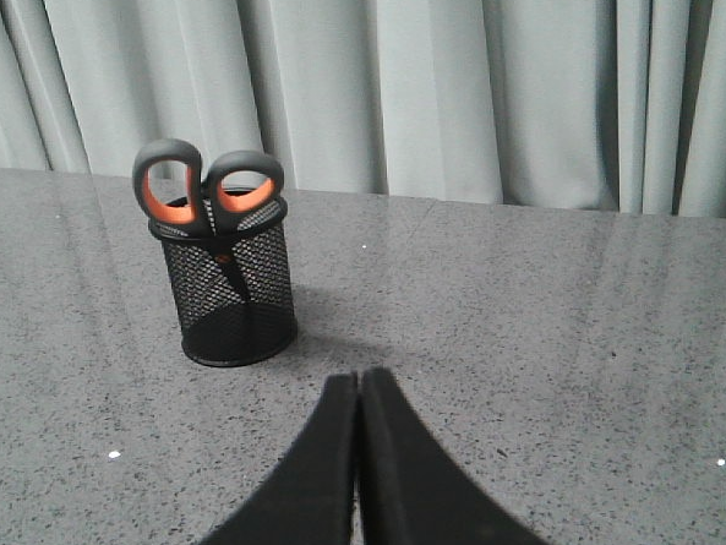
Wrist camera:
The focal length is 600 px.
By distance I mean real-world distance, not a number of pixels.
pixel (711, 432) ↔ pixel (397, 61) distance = 453 millimeters
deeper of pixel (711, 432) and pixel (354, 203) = Pixel (354, 203)
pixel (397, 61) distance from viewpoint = 623 millimeters
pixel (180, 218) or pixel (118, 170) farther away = Pixel (118, 170)
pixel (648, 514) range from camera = 281 millimeters
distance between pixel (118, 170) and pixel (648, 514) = 748 millimeters
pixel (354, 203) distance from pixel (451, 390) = 335 millimeters
